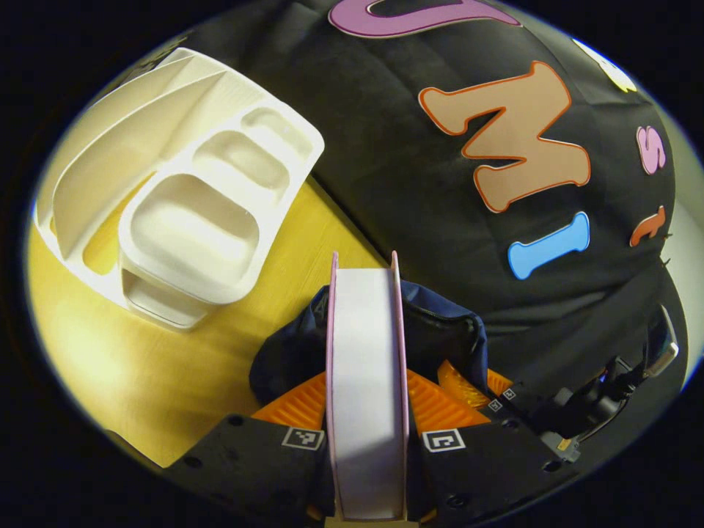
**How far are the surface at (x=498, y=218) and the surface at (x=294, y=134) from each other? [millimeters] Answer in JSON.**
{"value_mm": 472}

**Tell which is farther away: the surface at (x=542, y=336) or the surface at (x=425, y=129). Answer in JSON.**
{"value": "surface at (x=542, y=336)"}

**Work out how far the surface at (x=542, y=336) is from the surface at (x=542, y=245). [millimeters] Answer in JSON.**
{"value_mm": 436}

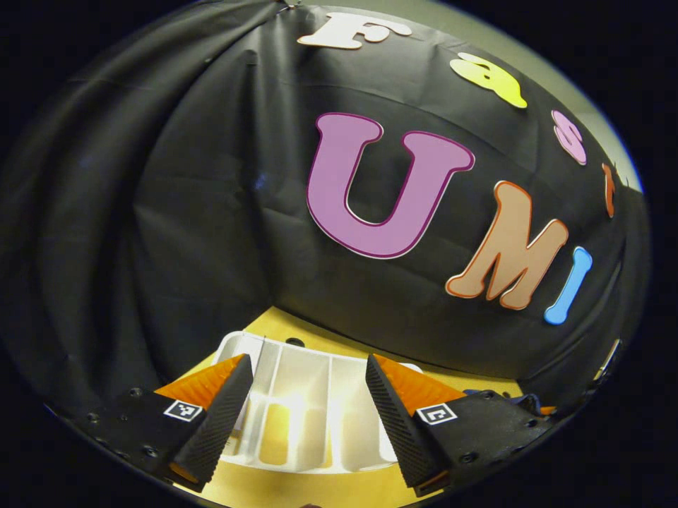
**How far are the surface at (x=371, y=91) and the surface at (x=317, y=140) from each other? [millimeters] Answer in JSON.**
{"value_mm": 181}

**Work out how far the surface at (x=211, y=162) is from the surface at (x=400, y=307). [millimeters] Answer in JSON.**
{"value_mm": 576}

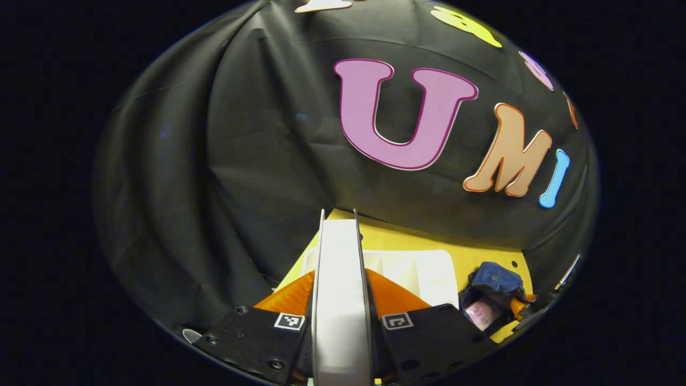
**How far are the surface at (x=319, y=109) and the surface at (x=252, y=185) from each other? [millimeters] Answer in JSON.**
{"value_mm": 315}

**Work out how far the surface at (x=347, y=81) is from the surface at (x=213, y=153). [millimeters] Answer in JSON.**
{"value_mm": 394}

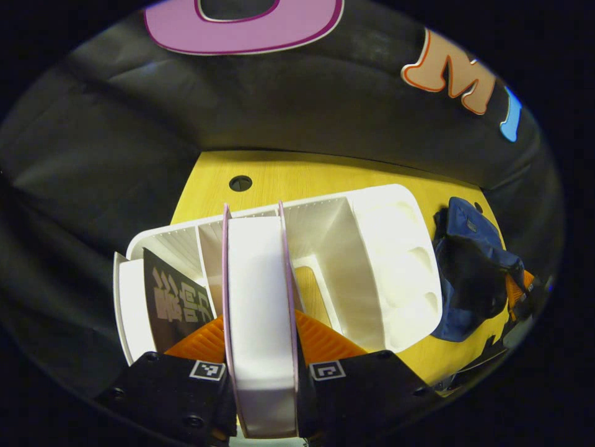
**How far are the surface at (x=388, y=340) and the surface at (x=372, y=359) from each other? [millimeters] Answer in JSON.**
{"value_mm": 152}

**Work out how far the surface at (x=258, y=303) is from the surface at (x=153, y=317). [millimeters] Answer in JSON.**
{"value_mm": 68}

